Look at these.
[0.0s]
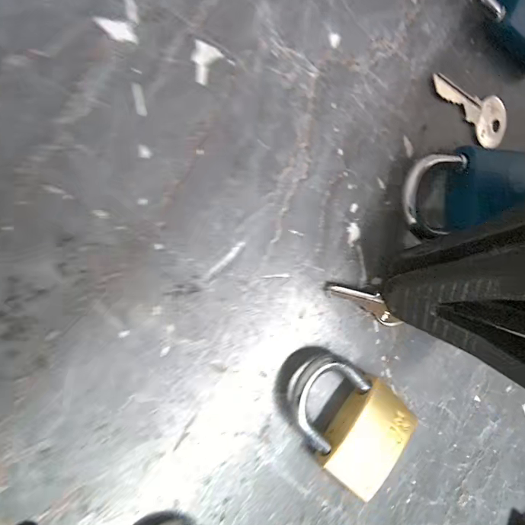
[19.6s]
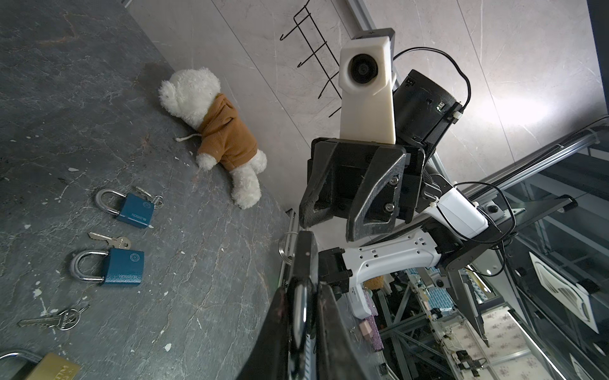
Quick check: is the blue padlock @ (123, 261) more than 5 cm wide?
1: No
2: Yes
1
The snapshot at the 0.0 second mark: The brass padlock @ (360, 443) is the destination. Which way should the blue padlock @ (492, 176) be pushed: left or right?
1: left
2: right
1
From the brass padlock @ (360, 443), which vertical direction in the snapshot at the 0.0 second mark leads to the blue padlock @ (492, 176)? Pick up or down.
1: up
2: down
1
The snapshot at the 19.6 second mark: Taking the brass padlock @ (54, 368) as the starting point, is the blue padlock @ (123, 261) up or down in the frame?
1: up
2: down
1
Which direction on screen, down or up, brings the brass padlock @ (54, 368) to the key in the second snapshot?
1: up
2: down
1
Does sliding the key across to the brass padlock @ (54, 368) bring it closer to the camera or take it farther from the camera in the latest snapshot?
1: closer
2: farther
1
